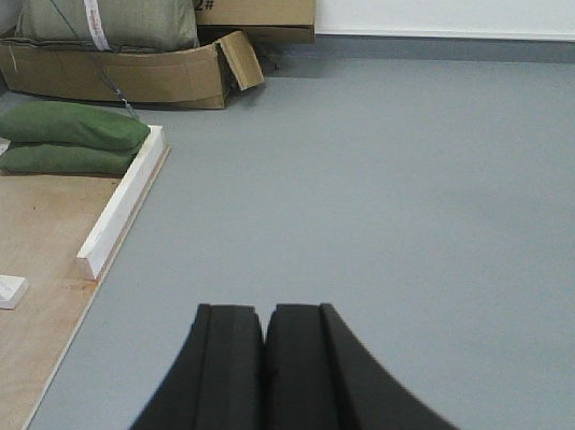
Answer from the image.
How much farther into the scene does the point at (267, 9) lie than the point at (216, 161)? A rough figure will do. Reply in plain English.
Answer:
Around 0.3 m, I think.
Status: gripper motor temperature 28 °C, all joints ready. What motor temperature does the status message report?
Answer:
28 °C
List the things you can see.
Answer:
Cardboard boxes, green fabric bundles, wooden board, white bars, grey floor, black gripper.
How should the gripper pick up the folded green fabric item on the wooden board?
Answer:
Pinch the soft fabric and lift gently.
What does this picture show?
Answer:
A dark gripper points out over a bare grey floor, with a wooden board, green fabric bundles and cardboard boxes towards the left and back.
